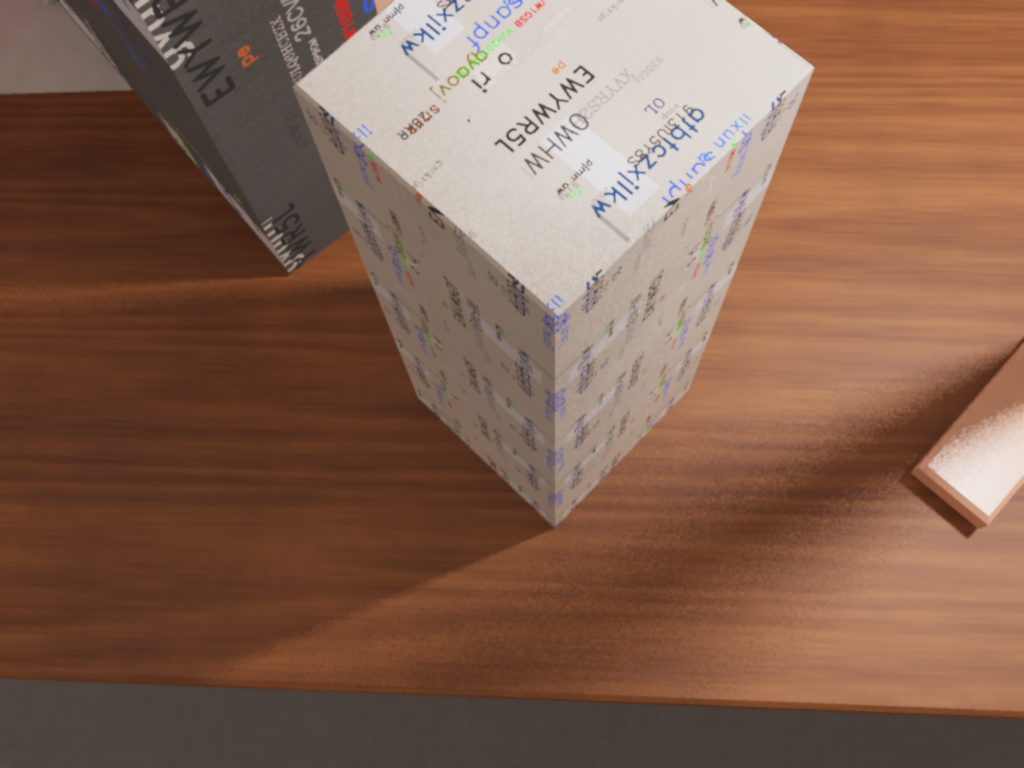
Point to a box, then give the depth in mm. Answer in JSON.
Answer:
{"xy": [552, 208], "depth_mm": 198}

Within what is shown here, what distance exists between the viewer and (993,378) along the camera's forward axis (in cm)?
38.9

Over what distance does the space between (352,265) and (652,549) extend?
0.526 feet

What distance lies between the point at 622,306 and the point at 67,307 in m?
0.280

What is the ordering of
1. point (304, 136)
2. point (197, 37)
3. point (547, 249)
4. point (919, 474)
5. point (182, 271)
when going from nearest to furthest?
point (547, 249) < point (197, 37) < point (304, 136) < point (919, 474) < point (182, 271)

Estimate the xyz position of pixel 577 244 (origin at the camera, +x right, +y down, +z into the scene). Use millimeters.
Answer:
(12, -26, 195)

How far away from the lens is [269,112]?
0.333 meters

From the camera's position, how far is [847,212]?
0.420 meters

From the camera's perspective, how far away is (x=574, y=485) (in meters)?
0.349

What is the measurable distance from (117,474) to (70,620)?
5.5cm

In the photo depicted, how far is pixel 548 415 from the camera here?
25.4 cm

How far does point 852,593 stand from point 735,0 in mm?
251

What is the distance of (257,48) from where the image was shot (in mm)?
306

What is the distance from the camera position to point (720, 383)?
400mm

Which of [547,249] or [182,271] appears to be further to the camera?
[182,271]

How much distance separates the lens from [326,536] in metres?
0.388

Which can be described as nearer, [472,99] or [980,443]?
[472,99]

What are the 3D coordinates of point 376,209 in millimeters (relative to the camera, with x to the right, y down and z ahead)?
(-29, -38, 231)
